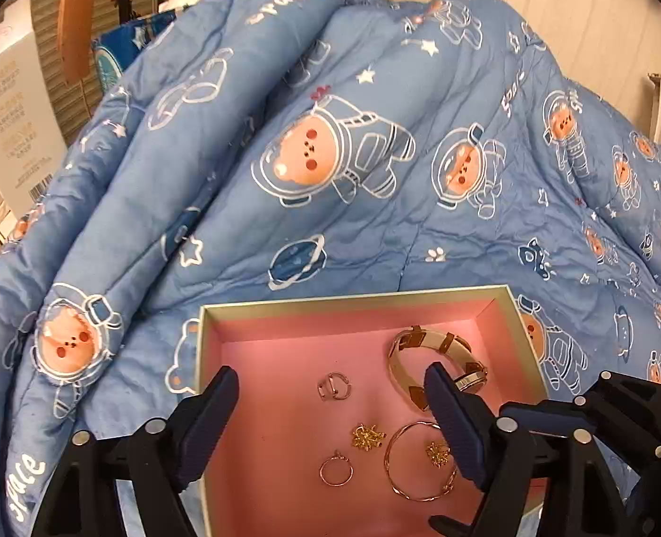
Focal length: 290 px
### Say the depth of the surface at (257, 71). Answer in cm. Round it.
16

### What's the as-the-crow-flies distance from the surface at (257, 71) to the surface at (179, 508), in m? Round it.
0.22

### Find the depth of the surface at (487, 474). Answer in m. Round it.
0.05

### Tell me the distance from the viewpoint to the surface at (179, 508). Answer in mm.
39

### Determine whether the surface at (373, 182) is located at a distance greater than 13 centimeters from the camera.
yes

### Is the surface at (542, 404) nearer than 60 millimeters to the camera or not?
no

